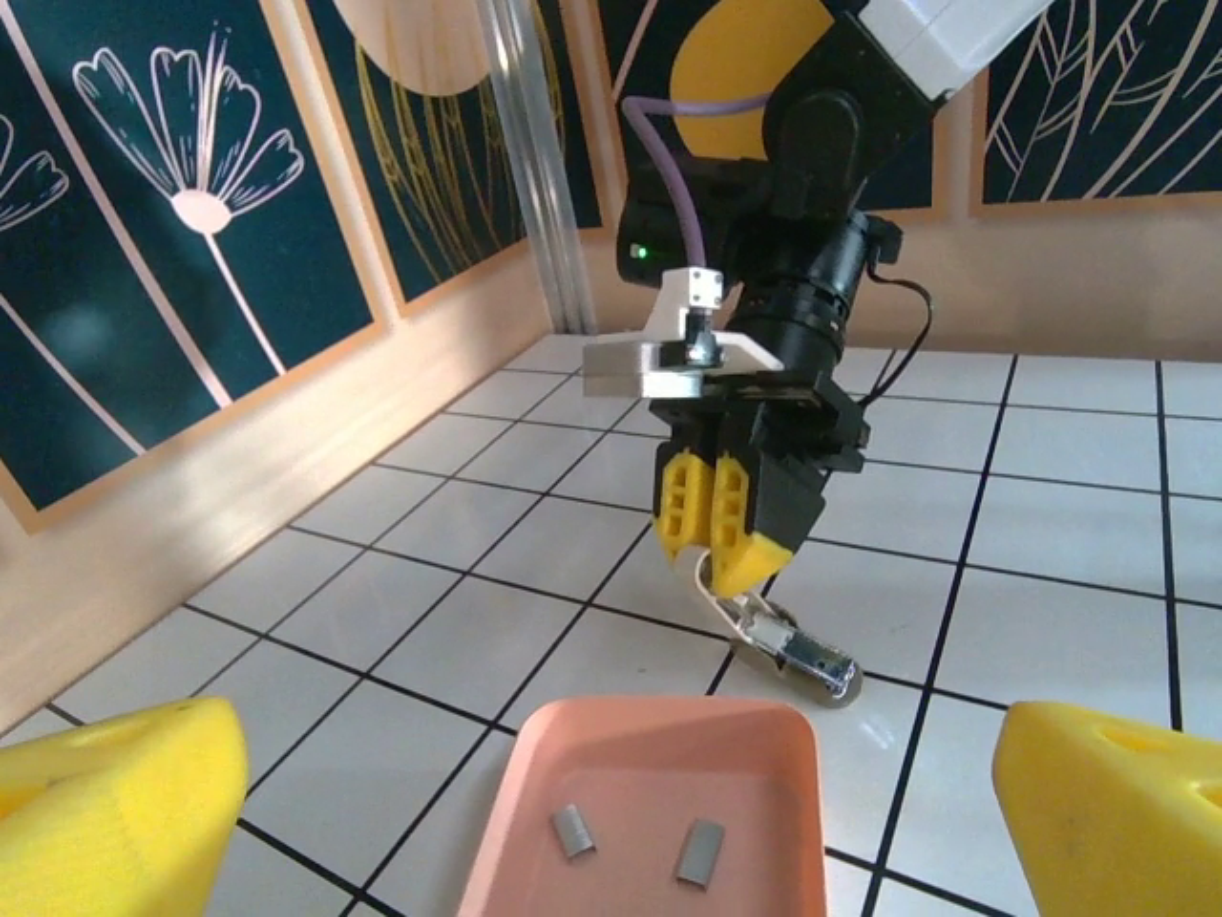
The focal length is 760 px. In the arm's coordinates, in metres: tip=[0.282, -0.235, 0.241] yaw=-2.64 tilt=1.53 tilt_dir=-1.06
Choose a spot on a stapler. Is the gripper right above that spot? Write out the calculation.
Stapler: at (783, 640)
Spot straight below the gripper: below the picture
Gap right in the picture ~ 0.048 m
Gap up in the picture ~ 0.228 m
Picture right, in the arm's axes = (cos(yaw), sin(yaw)) = (cos(-2.64), sin(-2.64)) = (-0.877, -0.481)
Picture up, in the arm's axes = (-sin(yaw), cos(yaw)) = (0.481, -0.877)
Move = gap right * picture right + gap up * picture up = 0.048 * (-0.877, -0.481) + 0.228 * (0.481, -0.877) = (0.068, -0.223) m
Goal = tip + move = (0.282, -0.235) + (0.068, -0.223) = (0.350, -0.458) m
Length of the move = sqrt(0.068**2 + (-0.223)**2) = 0.233 m
Lined up (within 0.02 m)? 0.233 >= 0.02, so no
